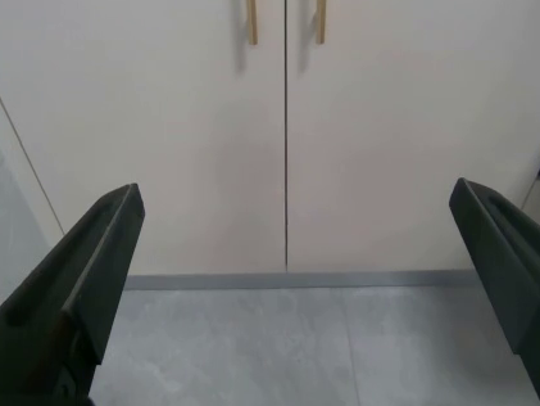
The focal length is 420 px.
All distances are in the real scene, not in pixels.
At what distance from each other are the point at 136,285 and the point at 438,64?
29.44 inches

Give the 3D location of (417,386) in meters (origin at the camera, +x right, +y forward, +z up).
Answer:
(0.274, 0.772, -0.341)

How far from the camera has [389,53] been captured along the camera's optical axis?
0.55 metres

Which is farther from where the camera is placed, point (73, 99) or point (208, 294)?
point (208, 294)

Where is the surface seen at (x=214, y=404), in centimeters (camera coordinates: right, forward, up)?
(-10.2, 75.5, -36.8)

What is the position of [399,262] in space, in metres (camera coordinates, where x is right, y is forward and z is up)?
(0.254, 0.826, -0.118)

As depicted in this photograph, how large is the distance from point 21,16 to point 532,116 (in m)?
0.70

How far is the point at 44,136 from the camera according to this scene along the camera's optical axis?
2.061 ft

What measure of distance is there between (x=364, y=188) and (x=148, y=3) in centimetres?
41.8

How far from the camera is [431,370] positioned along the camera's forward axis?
2.604 feet

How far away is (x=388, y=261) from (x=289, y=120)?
0.38 m

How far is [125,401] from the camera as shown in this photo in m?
0.76

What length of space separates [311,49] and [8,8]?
0.37 metres

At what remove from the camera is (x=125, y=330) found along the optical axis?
34.47 inches

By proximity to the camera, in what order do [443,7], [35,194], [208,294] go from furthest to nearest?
[208,294]
[35,194]
[443,7]

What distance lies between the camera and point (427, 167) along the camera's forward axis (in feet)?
2.19

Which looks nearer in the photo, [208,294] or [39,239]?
[39,239]

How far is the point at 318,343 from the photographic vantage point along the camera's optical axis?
84.4 centimetres

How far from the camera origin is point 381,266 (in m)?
0.83

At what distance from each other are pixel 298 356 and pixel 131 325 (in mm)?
361

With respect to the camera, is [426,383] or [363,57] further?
[426,383]

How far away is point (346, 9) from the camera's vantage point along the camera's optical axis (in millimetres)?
511

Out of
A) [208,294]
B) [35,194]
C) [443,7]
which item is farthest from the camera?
[208,294]
